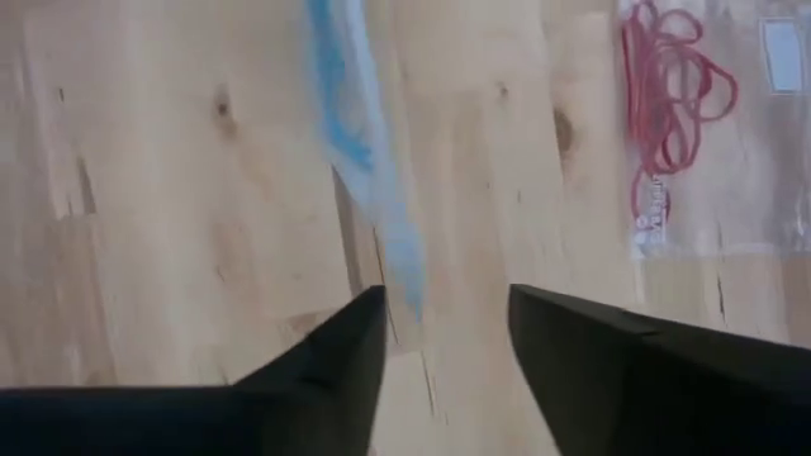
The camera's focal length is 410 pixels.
To face the hazy bag at x=714, y=52 head-on, the hand should translate 18.4 cm right and 7.1 cm up.
The camera depth at the hazy bag at x=714, y=52 is 25.8 cm.
